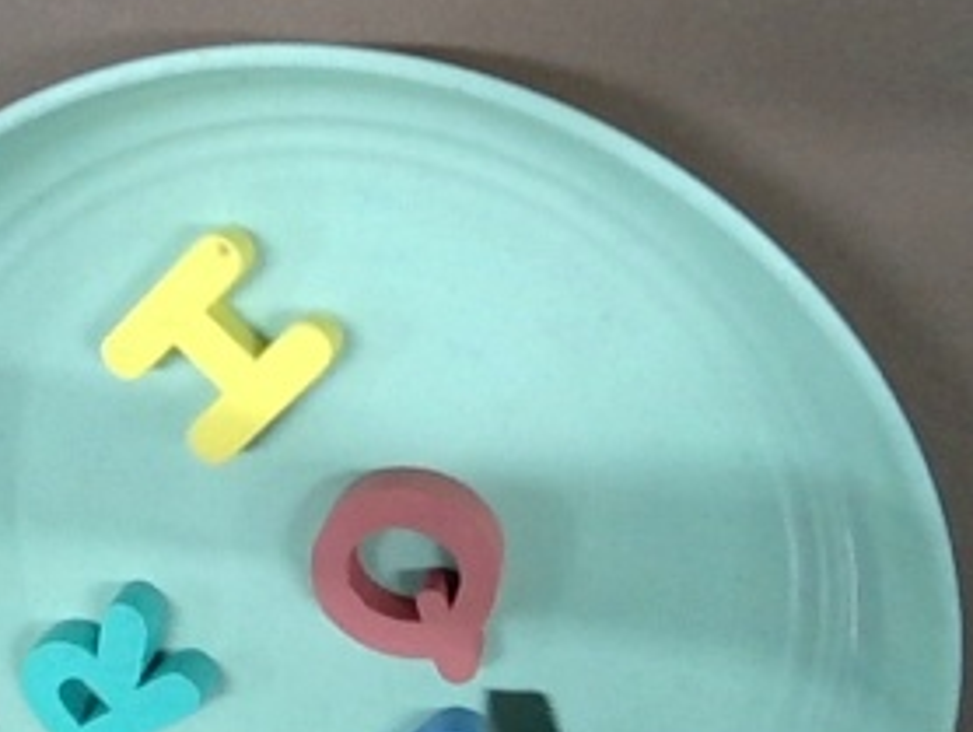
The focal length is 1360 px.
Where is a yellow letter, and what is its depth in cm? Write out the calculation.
Position in the image: (218, 344)
Edge pixels: (160, 281), (287, 408)
Span in the image = sqrt((287 - 160)^2 + (408 - 281)^2) = 180 px
Actual span: about 3.0 cm
Depth = focal length * actual span / span in the image = 1360 * 3.0 / 180 = 22.7 cm
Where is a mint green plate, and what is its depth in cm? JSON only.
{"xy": [698, 481], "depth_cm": 22.2}
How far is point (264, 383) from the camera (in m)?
0.23
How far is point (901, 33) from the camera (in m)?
0.20
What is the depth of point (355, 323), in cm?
22.6
